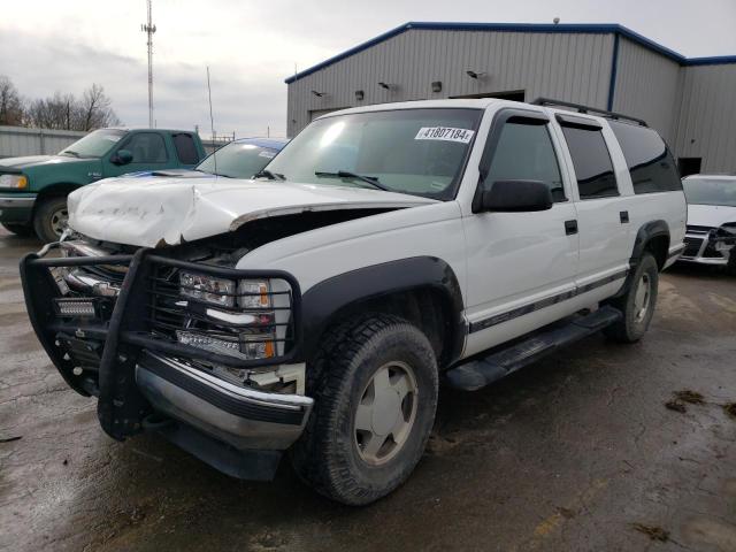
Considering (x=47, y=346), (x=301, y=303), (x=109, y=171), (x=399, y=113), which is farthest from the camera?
(x=109, y=171)

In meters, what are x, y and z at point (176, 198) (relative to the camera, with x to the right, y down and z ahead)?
(-0.78, -0.32, 2.44)

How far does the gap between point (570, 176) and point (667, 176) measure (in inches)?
85.1

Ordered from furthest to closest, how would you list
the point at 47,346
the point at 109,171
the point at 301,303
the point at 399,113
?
the point at 109,171
the point at 399,113
the point at 47,346
the point at 301,303

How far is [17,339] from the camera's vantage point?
5.06 meters

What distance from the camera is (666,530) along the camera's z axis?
105 inches

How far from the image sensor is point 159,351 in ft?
7.66

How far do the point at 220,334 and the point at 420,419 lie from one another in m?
1.17

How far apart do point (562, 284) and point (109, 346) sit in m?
2.86

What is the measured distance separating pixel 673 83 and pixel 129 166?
1610 centimetres

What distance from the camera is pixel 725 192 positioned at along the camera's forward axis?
1009 cm

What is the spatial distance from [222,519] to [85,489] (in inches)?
29.3

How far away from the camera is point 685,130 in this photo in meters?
18.7

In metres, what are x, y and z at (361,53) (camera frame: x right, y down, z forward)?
(-0.22, -7.79, 20.94)

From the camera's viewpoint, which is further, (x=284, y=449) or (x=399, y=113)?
(x=399, y=113)

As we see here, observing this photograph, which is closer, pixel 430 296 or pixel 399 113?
pixel 430 296

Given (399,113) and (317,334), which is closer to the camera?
(317,334)

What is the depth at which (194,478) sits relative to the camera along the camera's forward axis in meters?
3.00

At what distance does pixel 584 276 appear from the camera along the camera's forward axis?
4.25m

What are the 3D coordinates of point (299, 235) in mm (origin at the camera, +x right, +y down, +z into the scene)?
(-276, -165, 2418)

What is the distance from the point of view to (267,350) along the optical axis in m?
2.25

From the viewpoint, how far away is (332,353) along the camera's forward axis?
252cm

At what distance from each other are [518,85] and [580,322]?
13.6m
